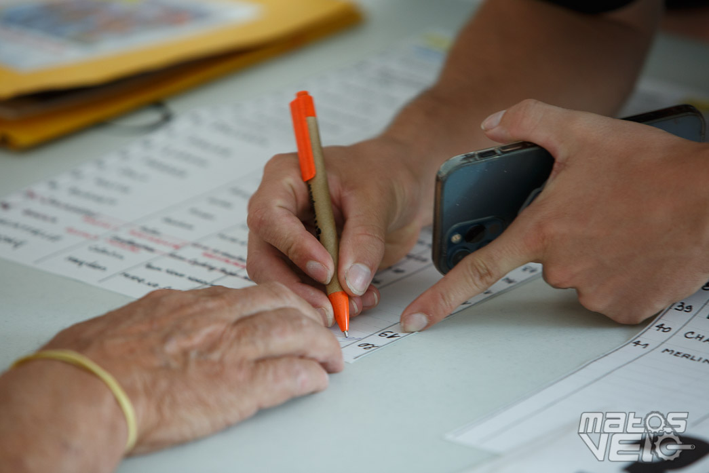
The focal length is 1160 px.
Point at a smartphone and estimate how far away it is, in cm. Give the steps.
Location: (511, 186)
Opposite edges: (435, 222), (690, 105)
Span in the image = sqrt((690 - 435)^2 + (222 - 105)^2) = 281 px
Real span: about 13.8 cm
Distance = focal length * real span / span in the image = 1160 * 13.8 / 281 = 57.0 cm
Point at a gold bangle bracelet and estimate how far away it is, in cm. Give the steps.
Location: (101, 375)
Opposite edges: (43, 349), (137, 423)
Span in the image = sqrt((137 - 43)^2 + (423 - 349)^2) = 120 px
Real span: about 5.1 cm
Distance = focal length * real span / span in the image = 1160 * 5.1 / 120 = 49.3 cm
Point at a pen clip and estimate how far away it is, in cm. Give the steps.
Location: (302, 132)
Opposite edges: (300, 91), (307, 180)
Span in the image = sqrt((307 - 300)^2 + (180 - 91)^2) = 89 px
Real span: about 4.6 cm
Distance = focal length * real span / span in the image = 1160 * 4.6 / 89 = 60.0 cm
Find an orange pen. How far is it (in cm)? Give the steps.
Location: (318, 195)
Opposite edges: (299, 93), (346, 335)
Span in the image = sqrt((346 - 299)^2 + (335 - 93)^2) = 247 px
Real span: about 12.7 cm
Distance = focal length * real span / span in the image = 1160 * 12.7 / 247 = 59.6 cm
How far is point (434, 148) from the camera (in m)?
0.686
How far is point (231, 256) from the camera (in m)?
0.657
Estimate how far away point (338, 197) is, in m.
0.605
